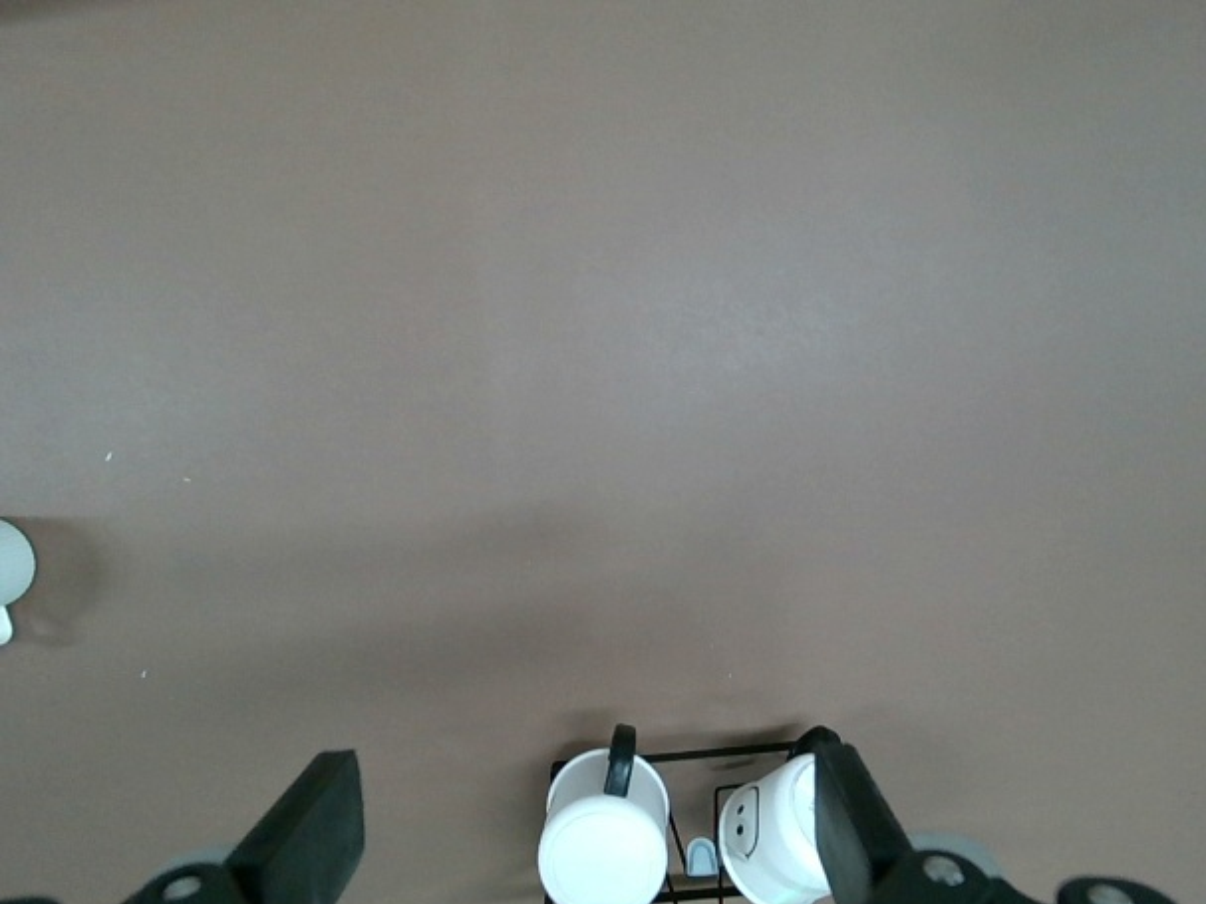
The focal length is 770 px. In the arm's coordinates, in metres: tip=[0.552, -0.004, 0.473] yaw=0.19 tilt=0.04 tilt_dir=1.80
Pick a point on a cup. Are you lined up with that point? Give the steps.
Cup: at (603, 845)
Where the gripper would land: (623, 506)
Gap right in the image ≈ -0.016 m
Gap up in the image ≈ -0.216 m
Image right, in the arm's axes = (cos(yaw), sin(yaw)) = (cos(0.19), sin(0.19)) = (0.982, 0.189)
Image up, in the arm's axes = (-sin(yaw), cos(yaw)) = (-0.189, 0.982)
Move = gap right × image right + gap up × image up = -0.016 × (0.982, 0.189) + (-0.216) × (-0.189, 0.982) = (0.025, -0.215) m
New position = tip + move = (0.552, -0.004) + (0.025, -0.215) = (0.577, -0.219) m
Length of the move = √(0.025² + (-0.215)²) = 0.216 m
Lined up (within 0.02 m)? 0.216 ≥ 0.02, so no
